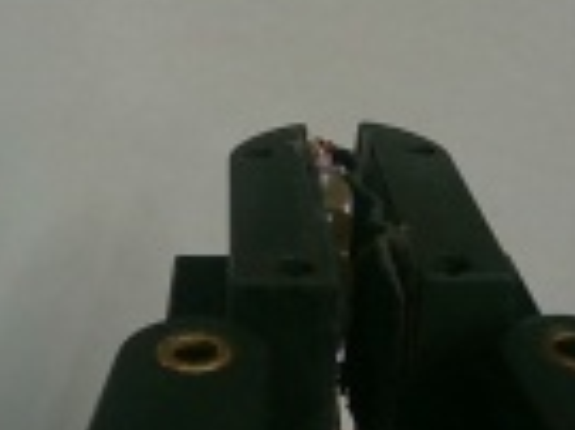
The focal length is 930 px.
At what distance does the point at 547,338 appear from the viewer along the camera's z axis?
74 mm

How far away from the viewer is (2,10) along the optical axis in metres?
0.201

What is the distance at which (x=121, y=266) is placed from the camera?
177mm

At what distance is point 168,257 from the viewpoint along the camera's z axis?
18.0cm

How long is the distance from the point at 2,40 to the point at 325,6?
0.250 ft

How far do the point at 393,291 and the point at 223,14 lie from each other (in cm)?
14.5

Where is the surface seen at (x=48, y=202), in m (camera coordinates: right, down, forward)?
(-0.047, -0.003, 0.181)

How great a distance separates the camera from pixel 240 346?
0.071 m

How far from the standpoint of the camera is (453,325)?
0.253ft

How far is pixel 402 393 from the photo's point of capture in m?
0.078

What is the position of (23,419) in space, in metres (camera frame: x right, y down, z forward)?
(-0.046, 0.035, 0.159)

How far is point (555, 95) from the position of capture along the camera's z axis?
0.727ft

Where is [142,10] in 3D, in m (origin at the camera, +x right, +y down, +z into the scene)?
(-0.033, -0.047, 0.209)

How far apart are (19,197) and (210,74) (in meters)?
0.051

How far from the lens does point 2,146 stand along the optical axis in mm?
184
